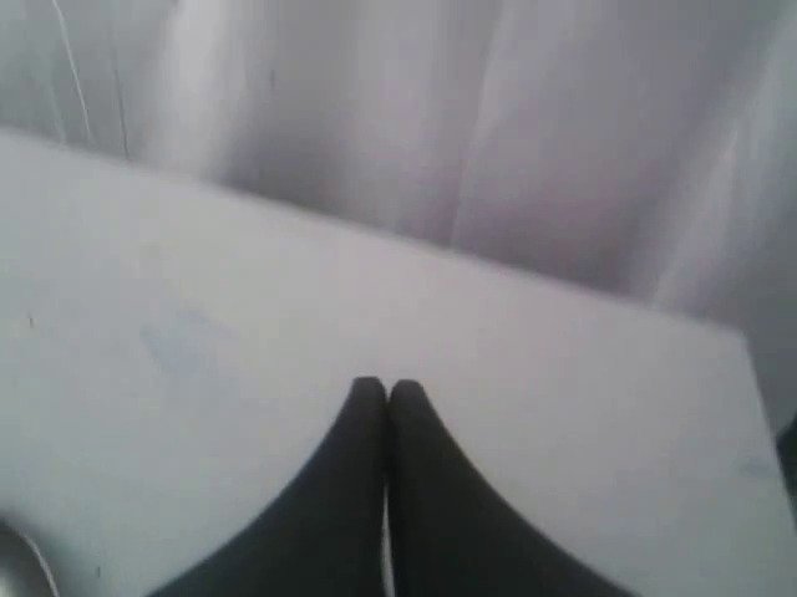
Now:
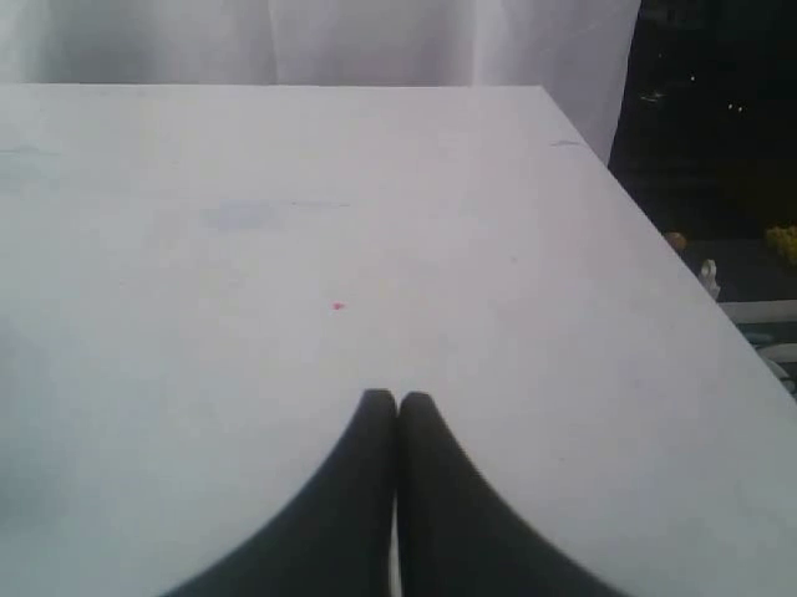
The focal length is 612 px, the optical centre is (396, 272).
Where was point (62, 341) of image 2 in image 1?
out of view
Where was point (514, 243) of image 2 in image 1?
out of view
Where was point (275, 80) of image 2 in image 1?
[454, 218]
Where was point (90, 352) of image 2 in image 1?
out of view
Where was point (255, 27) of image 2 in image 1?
[451, 171]
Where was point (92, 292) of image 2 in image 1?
out of view
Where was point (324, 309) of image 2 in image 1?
out of view
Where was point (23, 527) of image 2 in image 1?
out of view
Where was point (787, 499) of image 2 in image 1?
out of view
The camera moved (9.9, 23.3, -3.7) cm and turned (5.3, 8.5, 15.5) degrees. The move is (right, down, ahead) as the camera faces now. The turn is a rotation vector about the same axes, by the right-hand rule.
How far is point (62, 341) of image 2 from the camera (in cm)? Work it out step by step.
Match in image 1: out of view, so can't triangulate
Depth ≈ 35.2 cm
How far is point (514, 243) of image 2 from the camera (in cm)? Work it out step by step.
Match in image 1: out of view, so can't triangulate
Depth ≈ 42.2 cm
